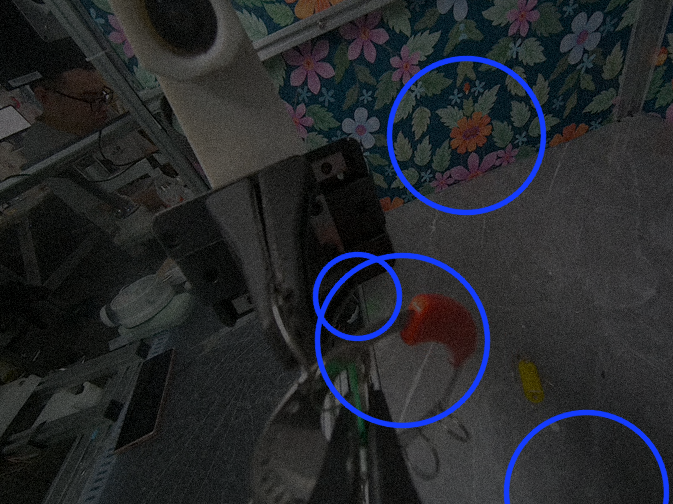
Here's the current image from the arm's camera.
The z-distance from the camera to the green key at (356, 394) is 8.4 cm.
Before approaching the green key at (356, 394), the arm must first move 0.1 cm to the left and 1.2 cm up.
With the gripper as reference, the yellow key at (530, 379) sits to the right.
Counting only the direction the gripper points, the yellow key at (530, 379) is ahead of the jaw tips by 18.2 cm.
